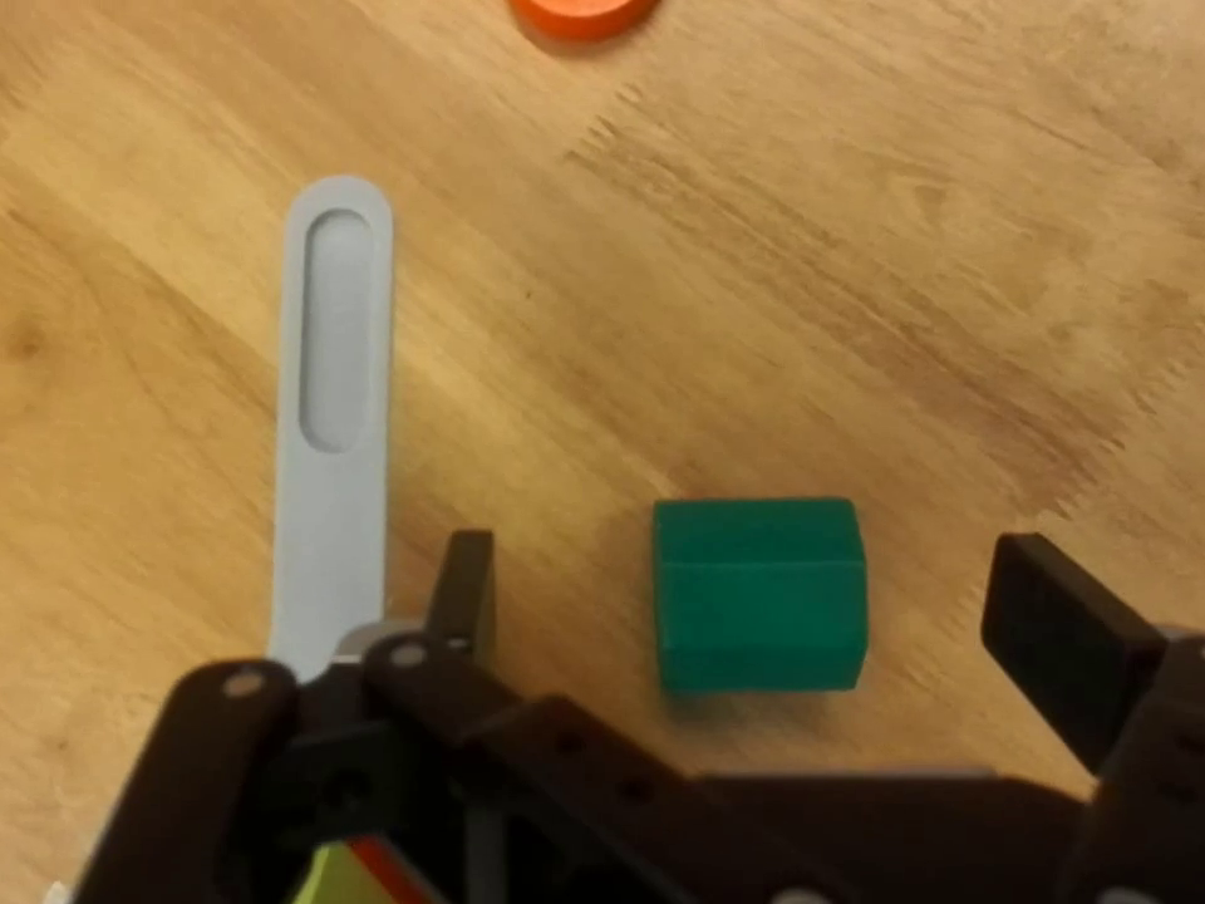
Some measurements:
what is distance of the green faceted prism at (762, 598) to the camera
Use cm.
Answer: 16.7 centimetres
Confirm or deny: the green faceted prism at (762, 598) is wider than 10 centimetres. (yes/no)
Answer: no
